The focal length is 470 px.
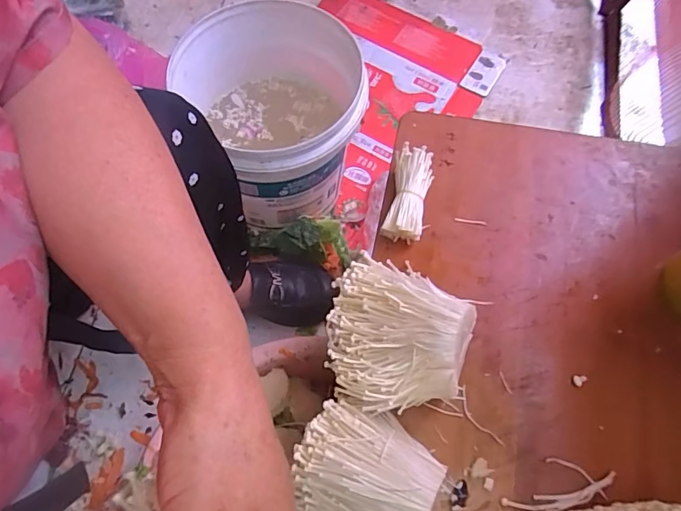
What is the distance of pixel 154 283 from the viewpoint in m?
0.22

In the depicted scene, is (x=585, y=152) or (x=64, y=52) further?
(x=585, y=152)

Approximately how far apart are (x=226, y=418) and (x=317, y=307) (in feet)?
1.66

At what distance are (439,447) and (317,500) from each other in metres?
0.12

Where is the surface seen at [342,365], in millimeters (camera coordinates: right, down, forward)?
(1, 97, 417)

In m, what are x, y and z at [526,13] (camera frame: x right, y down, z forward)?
(0.396, -0.520, 1.056)

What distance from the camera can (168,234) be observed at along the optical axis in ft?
0.74

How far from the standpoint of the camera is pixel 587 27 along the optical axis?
1.02 meters

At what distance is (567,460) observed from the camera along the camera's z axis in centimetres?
42.7

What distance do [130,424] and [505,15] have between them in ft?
3.53

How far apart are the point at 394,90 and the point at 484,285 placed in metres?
0.58

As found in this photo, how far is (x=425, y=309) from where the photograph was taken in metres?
0.41

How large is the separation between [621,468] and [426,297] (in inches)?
8.62

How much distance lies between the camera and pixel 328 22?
0.66m

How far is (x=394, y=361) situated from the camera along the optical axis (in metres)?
0.40

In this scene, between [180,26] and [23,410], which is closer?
[23,410]

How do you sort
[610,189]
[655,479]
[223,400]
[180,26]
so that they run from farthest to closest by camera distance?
[180,26]
[610,189]
[655,479]
[223,400]

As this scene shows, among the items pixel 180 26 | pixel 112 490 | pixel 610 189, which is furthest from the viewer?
pixel 180 26

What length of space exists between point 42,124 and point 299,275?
0.53 m

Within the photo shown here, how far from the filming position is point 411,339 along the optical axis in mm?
402

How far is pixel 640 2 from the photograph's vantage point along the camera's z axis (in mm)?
943

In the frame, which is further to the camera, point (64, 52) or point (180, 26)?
point (180, 26)

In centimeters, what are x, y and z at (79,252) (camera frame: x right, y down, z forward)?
(-13.1, -0.1, 22.5)
